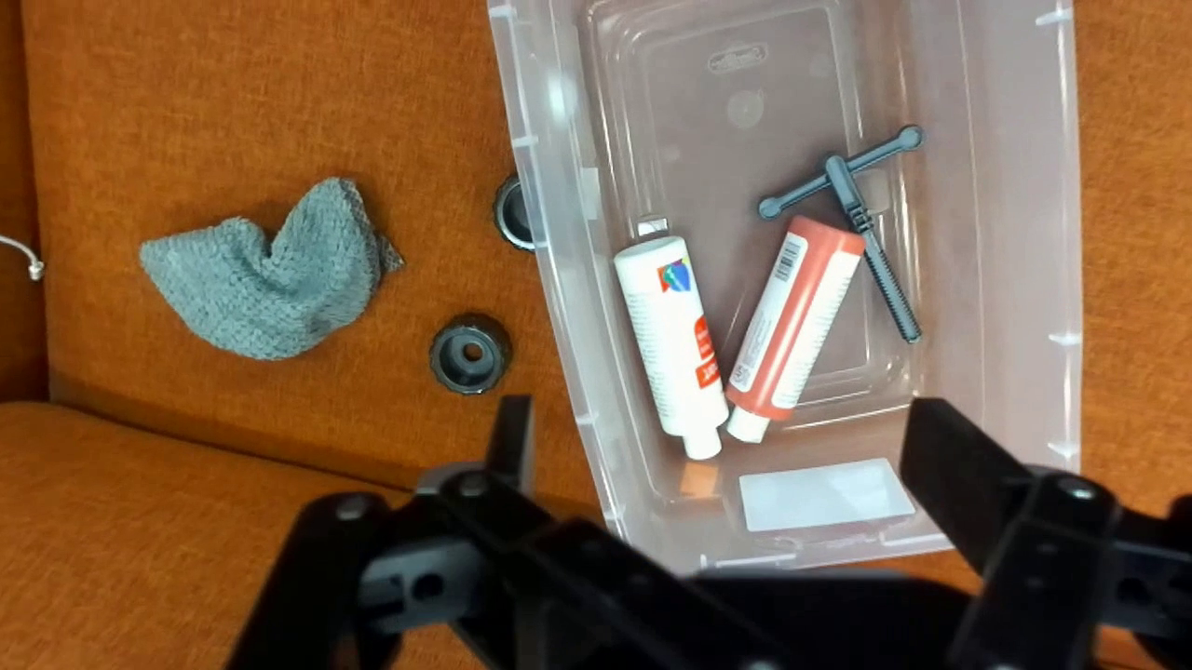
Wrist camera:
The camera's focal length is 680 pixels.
Q1. How about the red bottle at column 798, row 317, does it exceed 3 centimetres across? (Y/N)
A1. Y

Q2. How about the white bottle at column 670, row 335, does it exceed 2 centimetres across? (Y/N)
A2. Y

Q3. How far does the grey towel lie from the point of view of this shot, in centimetres? Just the number.
A3. 48.1

Q4. Looking at this photo, what's the depth of the grey T-handled screw, in centimetres? Just the number.
A4. 47.8

